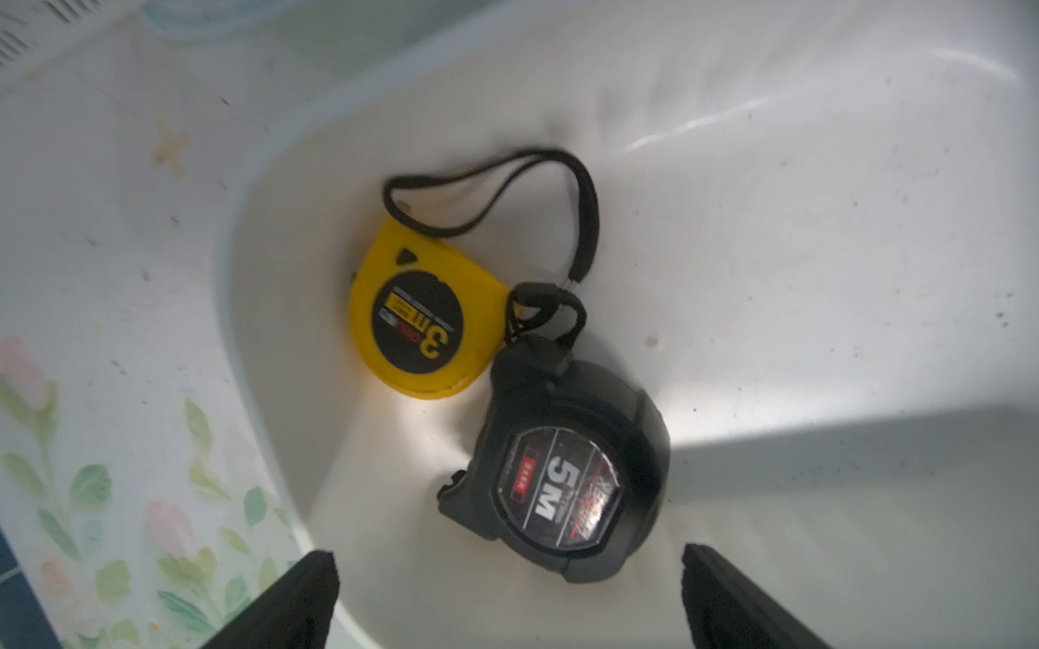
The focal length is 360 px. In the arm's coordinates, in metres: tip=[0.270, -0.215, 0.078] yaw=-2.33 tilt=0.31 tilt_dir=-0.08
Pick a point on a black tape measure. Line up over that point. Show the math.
Black tape measure: pixel (569, 478)
Going straight down, the gripper lands at: (521, 498)
Gap right in the picture ≈ 0.015 m
Gap up in the picture ≈ 0.009 m
Picture right, in the arm's axes = (cos(yaw), sin(yaw)) = (cos(-2.33), sin(-2.33)) = (-0.688, -0.725)
Picture up, in the arm's axes = (-sin(yaw), cos(yaw)) = (0.725, -0.688)
Move = gap right × picture right + gap up × picture up = 0.015 × (-0.688, -0.725) + 0.009 × (0.725, -0.688) = (-0.004, -0.017) m
Target = tip + move = (0.270, -0.215) + (-0.004, -0.017) = (0.266, -0.232) m
Length of the move = √((-0.004)² + (-0.017)²) = 0.017 m
Already lined up (within 0.02 m)? 0.017 < 0.02, so yes
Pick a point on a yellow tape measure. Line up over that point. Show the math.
Yellow tape measure: pixel (416, 325)
Going straight down, the gripper lands at: (521, 498)
Gap right in the picture ≈ -0.040 m
Gap up in the picture ≈ 0.048 m
Picture right, in the arm's axes = (cos(yaw), sin(yaw)) = (cos(-2.33), sin(-2.33)) = (-0.688, -0.725)
Picture up, in the arm's axes = (-sin(yaw), cos(yaw)) = (0.725, -0.688)
Move = gap right × picture right + gap up × picture up = -0.040 × (-0.688, -0.725) + 0.048 × (0.725, -0.688) = (0.062, -0.004) m
Target = tip + move = (0.270, -0.215) + (0.062, -0.004) = (0.332, -0.219) m
Length of the move = √(0.062² + (-0.004)²) = 0.062 m
Already lined up (within 0.02 m)? 0.062 ≥ 0.02, so no
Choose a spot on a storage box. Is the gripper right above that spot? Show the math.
Storage box: pixel (788, 196)
Going straight down, the gripper lands at: (521, 498)
Gap right in the picture ≈ 0.082 m
Gap up in the picture ≈ 0.088 m
Picture right, in the arm's axes = (cos(yaw), sin(yaw)) = (cos(-2.33), sin(-2.33)) = (-0.688, -0.725)
Picture up, in the arm's axes = (-sin(yaw), cos(yaw)) = (0.725, -0.688)
Move = gap right × picture right + gap up × picture up = 0.082 × (-0.688, -0.725) + 0.088 × (0.725, -0.688) = (0.007, -0.120) m
Target = tip + move = (0.270, -0.215) + (0.007, -0.120) = (0.277, -0.335) m
Length of the move = √(0.007² + (-0.120)²) = 0.120 m
Lined up (within 0.02 m)? 0.120 ≥ 0.02, so no
